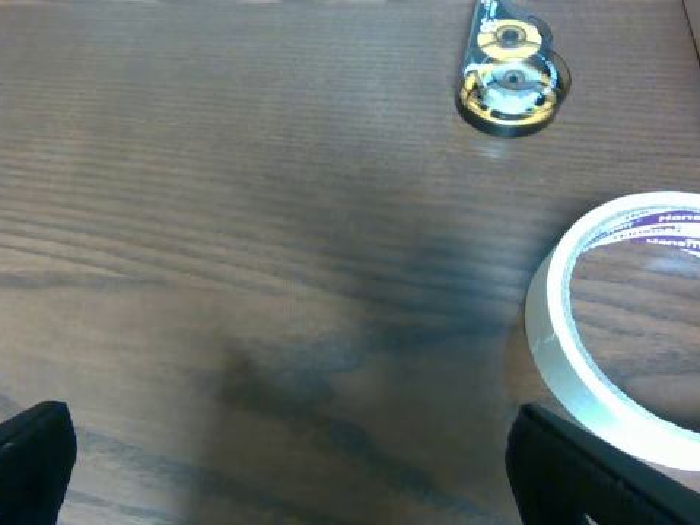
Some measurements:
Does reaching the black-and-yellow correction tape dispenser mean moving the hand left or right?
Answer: right
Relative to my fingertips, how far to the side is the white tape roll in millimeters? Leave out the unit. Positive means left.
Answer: -147
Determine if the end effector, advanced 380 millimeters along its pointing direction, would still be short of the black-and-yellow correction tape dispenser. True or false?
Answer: False.
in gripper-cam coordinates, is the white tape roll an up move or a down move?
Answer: up
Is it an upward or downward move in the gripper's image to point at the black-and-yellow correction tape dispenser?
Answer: up
